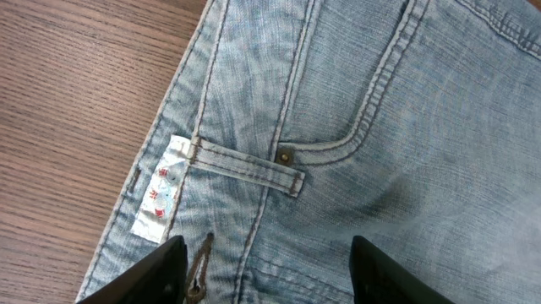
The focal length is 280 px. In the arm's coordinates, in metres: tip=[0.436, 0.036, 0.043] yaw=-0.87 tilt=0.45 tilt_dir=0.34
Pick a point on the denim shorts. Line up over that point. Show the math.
Denim shorts: pixel (350, 106)
Where the gripper would land: (254, 214)
Error right in the image: about 0.053 m
Error up in the image: about 0.056 m
Image right, in the arm's axes = (cos(yaw), sin(yaw)) = (cos(-0.87), sin(-0.87)) = (0.645, -0.764)
Image up, in the arm's axes = (-sin(yaw), cos(yaw)) = (0.764, 0.645)
Move = error right * image right + error up * image up = 0.053 * (0.645, -0.764) + 0.056 * (0.764, 0.645) = (0.077, -0.004) m
Goal = tip + move = (0.436, 0.036) + (0.077, -0.004) = (0.513, 0.032) m
Length of the move = sqrt(0.077^2 + (-0.004)^2) = 0.077 m
Lined up before the move (within 0.02 m)? 0.077 >= 0.02, so no
